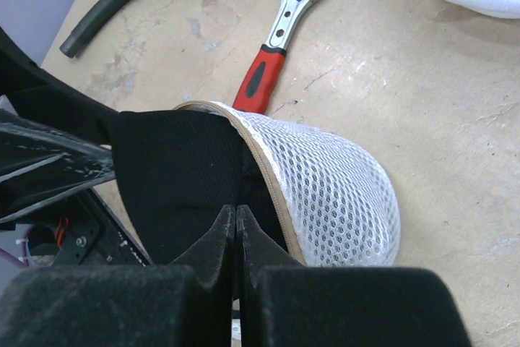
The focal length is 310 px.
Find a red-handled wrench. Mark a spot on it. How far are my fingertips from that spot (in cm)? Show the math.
Where the fingertips would meet: pixel (235, 210), depth ≈ 15.0 cm
Red-handled wrench: pixel (259, 82), depth ≈ 32.0 cm
Ahead = object depth − fingertip depth = 32.0 − 15.0 = 17.0 cm
Right of the fingertips ≈ 2.2 cm
Down from the fingertips ≈ -11.3 cm
Total distance = √(ahead² + right² + down²) = √(17.0² + 2.2² + (-11.3)²) = 20.5 cm
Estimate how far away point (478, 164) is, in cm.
23.8
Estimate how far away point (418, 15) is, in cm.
27.2
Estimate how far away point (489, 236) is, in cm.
22.9
